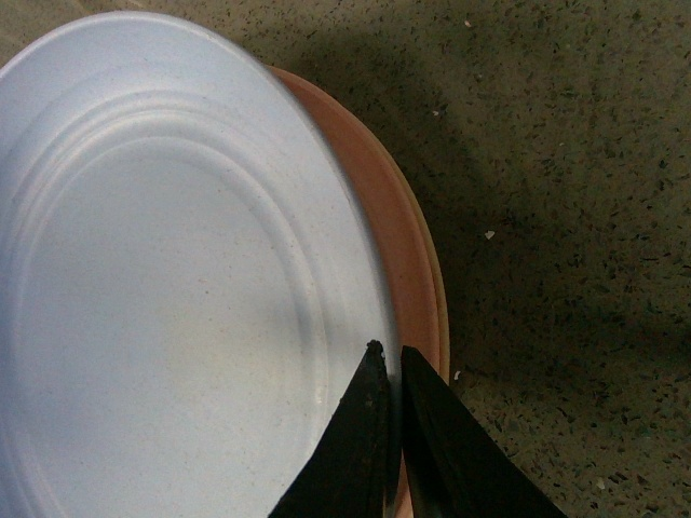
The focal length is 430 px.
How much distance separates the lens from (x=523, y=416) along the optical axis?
0.457 ft

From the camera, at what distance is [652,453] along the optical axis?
0.122 meters

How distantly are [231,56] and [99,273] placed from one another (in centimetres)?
9.9

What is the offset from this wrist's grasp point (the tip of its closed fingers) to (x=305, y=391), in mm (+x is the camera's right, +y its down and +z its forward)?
(-20, 14, 25)

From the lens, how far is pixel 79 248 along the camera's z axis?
165 mm

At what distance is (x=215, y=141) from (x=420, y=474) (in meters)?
0.113

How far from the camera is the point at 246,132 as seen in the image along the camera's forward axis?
0.128m

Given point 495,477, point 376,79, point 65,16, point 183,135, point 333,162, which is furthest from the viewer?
point 65,16

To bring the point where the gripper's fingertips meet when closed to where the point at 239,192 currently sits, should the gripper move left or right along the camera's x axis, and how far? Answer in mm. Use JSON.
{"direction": "left", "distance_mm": 41}

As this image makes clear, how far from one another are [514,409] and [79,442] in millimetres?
162

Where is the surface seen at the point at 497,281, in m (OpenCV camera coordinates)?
(0.051, 0.006, 0.146)

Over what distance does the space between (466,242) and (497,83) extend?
57mm

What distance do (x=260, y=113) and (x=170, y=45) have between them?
0.037 metres

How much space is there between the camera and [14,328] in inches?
7.06

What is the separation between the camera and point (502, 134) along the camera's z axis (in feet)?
0.488

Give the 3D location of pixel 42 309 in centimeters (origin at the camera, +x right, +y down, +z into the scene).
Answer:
(-12.3, 1.8, 17.3)

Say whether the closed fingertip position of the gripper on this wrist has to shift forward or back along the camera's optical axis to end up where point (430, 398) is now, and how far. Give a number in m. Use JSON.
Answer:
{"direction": "back", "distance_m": 0.021}

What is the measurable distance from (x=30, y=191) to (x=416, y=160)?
155 millimetres

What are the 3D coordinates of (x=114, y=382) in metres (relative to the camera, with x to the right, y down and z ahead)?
(-0.084, 0.043, 0.156)

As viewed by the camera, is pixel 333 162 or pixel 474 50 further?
pixel 474 50

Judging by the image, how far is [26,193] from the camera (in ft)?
0.570

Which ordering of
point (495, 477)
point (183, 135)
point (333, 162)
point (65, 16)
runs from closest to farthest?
point (495, 477) < point (333, 162) < point (183, 135) < point (65, 16)

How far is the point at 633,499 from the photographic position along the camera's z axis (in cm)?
12.4

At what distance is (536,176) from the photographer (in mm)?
142

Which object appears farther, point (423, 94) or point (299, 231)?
point (423, 94)

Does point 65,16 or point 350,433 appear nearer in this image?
point 350,433

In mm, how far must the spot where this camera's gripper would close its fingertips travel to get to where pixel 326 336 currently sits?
26
